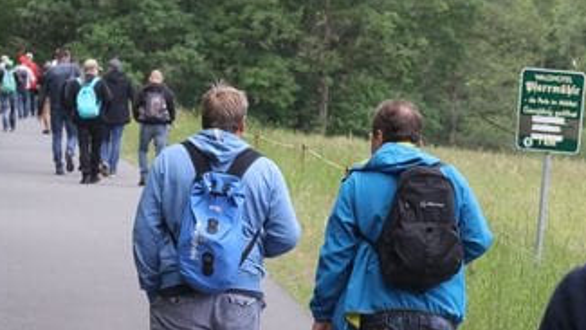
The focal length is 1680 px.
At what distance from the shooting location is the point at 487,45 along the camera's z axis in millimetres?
73452

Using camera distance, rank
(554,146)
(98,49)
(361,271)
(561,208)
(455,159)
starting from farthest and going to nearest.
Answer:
(98,49)
(455,159)
(561,208)
(554,146)
(361,271)

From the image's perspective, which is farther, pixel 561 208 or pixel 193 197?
pixel 561 208

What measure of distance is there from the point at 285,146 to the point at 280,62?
3529 cm

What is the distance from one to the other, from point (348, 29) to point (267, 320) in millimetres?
52827

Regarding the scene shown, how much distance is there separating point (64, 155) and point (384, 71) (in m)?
39.1

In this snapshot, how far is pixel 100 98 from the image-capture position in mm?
22680

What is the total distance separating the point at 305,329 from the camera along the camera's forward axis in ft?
39.2

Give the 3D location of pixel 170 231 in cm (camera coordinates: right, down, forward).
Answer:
(-48, 26, 662)

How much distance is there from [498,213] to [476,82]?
179 feet

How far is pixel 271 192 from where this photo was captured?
671 centimetres

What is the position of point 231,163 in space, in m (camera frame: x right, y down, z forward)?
(-0.24, -0.01, 6.63)

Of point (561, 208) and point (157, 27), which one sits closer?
point (561, 208)

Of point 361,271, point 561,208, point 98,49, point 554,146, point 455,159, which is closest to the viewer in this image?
point 361,271

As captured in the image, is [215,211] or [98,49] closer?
[215,211]

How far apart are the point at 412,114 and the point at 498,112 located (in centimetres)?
7031

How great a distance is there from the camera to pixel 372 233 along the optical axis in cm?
639

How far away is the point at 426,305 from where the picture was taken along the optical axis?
250 inches

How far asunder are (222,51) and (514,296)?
53771 millimetres

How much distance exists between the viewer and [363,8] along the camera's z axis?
62.3 m

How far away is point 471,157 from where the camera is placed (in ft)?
120

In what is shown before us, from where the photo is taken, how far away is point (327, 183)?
70.8 feet

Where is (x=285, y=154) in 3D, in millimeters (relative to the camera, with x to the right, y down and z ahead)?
(-116, -174, 26997)
